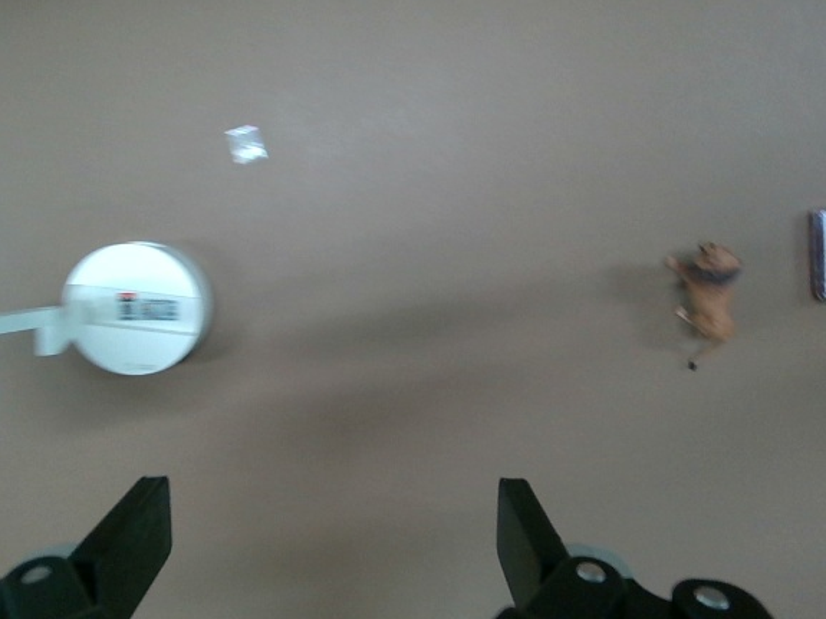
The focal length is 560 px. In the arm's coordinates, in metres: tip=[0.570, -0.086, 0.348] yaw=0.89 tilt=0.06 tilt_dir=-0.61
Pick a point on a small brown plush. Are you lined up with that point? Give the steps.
Small brown plush: pixel (708, 277)
Spot straight below the gripper: (358, 289)
Error right in the image ≈ 0.300 m
Error up in the image ≈ 0.013 m
Image right, in the arm's axes = (cos(yaw), sin(yaw)) = (cos(0.89), sin(0.89)) = (0.629, 0.777)
Image up, in the arm's axes = (-sin(yaw), cos(yaw)) = (-0.777, 0.629)
Move = error right × image right + error up × image up = 0.300 × (0.629, 0.777) + 0.013 × (-0.777, 0.629) = (0.179, 0.241) m
Goal = tip + move = (0.570, -0.086) + (0.179, 0.241) = (0.749, 0.155) m
Distance to move = √(0.179² + 0.241²) = 0.300 m
Lined up (within 0.02 m)? 0.300 ≥ 0.02, so no
